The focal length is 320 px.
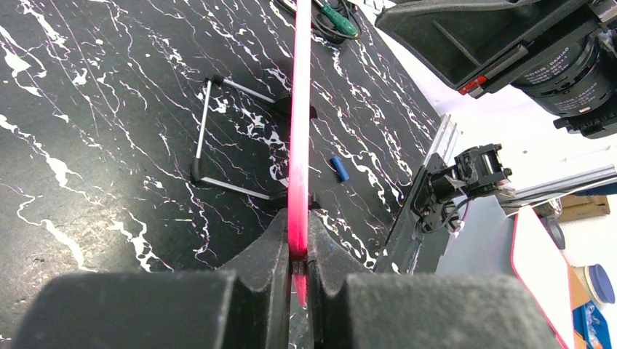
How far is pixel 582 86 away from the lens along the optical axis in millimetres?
243

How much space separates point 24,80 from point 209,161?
0.601ft

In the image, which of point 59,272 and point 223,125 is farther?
point 223,125

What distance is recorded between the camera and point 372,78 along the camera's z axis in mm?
670

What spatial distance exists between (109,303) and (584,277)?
267.9 centimetres

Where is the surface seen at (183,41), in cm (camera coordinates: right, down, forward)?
(-15.6, -17.9, 40.9)

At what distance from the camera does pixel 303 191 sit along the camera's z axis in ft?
0.319

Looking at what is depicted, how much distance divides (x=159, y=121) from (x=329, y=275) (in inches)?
13.25

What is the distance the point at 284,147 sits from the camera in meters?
0.450

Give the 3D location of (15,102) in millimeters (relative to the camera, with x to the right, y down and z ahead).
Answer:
(-256, -67, 276)

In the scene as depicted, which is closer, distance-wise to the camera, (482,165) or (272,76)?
(272,76)

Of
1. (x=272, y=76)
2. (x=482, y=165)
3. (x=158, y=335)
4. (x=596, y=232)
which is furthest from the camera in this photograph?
(x=596, y=232)

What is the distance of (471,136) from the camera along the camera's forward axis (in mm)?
847

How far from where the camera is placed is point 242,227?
36.8 centimetres

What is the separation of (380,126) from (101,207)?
493 millimetres

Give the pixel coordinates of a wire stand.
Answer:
(203, 122)

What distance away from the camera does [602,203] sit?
2.348 meters

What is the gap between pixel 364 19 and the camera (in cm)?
74.2
